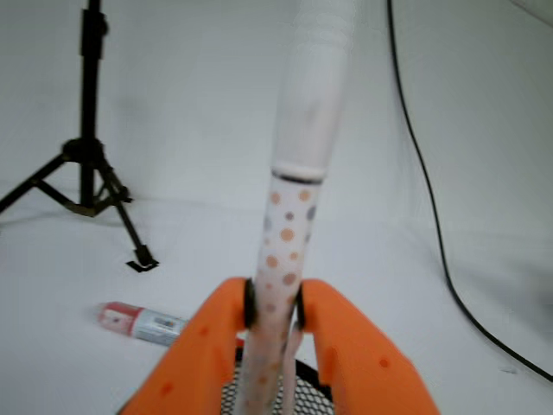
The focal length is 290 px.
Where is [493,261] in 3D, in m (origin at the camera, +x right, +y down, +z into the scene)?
(0.387, 0.091, 0.551)

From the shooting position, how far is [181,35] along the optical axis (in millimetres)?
373

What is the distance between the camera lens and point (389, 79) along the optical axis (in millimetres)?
470

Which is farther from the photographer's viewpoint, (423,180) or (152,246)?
(423,180)

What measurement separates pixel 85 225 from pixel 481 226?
735 millimetres

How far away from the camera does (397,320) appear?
0.33 m

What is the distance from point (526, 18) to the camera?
486 mm

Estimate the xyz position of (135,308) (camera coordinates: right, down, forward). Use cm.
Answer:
(-11.6, 7.4, 22.7)

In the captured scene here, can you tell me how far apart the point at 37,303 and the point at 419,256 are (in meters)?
0.50

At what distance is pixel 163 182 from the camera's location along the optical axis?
43.8 cm

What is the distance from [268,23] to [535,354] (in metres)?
0.52

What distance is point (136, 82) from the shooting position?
0.38 meters

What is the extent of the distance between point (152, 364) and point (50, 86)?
35.6 centimetres

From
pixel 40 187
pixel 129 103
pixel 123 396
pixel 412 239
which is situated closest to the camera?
pixel 123 396

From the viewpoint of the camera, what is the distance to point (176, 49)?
1.241 ft

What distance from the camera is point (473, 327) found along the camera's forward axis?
1.165 feet

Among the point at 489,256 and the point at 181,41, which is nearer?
the point at 181,41

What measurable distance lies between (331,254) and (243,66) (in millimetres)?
292

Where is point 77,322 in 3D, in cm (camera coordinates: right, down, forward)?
(-16.1, 8.5, 22.7)

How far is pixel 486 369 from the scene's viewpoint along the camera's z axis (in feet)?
0.97

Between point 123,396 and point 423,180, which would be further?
point 423,180

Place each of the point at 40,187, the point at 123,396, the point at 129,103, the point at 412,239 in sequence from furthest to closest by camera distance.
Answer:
the point at 412,239 > the point at 129,103 > the point at 40,187 > the point at 123,396

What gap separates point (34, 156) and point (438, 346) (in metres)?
0.53
